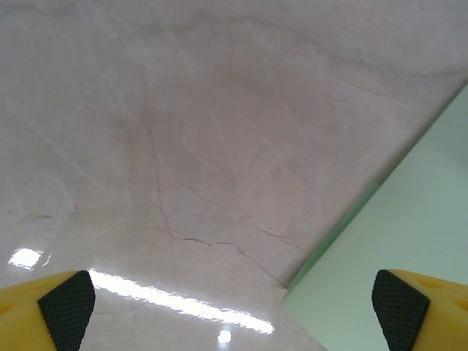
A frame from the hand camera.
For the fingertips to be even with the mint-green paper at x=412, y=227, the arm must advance 4 in.
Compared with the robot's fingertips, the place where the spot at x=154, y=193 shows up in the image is higher.
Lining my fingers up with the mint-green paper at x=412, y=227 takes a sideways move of 5 in right.
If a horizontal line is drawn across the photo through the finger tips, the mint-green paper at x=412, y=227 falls above it.
